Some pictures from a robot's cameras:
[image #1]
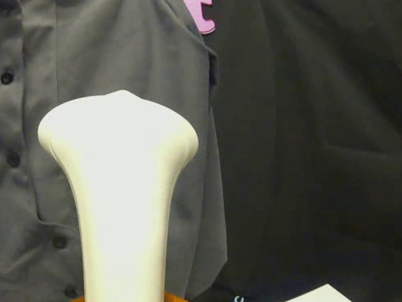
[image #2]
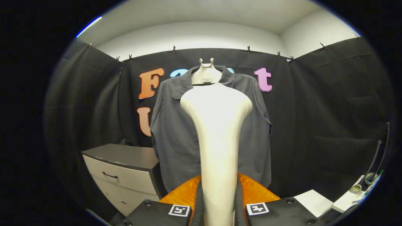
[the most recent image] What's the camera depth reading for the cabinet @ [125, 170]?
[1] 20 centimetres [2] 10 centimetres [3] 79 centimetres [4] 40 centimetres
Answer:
[4] 40 centimetres
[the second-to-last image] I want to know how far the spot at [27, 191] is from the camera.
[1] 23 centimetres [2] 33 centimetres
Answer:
[1] 23 centimetres
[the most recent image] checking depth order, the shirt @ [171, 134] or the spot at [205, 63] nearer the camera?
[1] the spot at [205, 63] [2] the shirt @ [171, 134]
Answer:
[2] the shirt @ [171, 134]
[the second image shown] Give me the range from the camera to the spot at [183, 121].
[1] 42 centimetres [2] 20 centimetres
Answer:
[1] 42 centimetres
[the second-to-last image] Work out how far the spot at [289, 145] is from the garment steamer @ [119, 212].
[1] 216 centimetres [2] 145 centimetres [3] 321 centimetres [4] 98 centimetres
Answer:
[4] 98 centimetres
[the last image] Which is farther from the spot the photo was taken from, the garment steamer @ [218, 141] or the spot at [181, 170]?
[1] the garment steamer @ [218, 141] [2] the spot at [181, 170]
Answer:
[2] the spot at [181, 170]
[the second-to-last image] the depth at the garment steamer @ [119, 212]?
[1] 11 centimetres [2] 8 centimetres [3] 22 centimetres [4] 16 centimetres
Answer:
[1] 11 centimetres
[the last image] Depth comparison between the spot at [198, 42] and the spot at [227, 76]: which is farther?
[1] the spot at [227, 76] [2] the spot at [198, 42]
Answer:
[2] the spot at [198, 42]
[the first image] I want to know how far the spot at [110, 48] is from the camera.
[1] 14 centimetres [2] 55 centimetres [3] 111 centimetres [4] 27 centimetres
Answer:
[4] 27 centimetres
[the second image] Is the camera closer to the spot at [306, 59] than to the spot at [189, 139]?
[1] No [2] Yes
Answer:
[1] No
